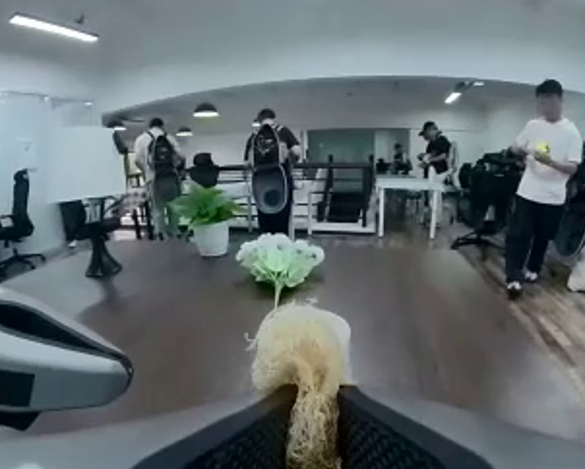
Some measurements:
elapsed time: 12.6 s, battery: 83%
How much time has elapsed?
12.6 s
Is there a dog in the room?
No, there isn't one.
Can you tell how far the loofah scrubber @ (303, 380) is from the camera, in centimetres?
9
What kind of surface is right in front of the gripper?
A dark brown tabletop
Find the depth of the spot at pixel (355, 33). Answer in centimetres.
317
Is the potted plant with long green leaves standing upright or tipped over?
The potted plant is standing upright.
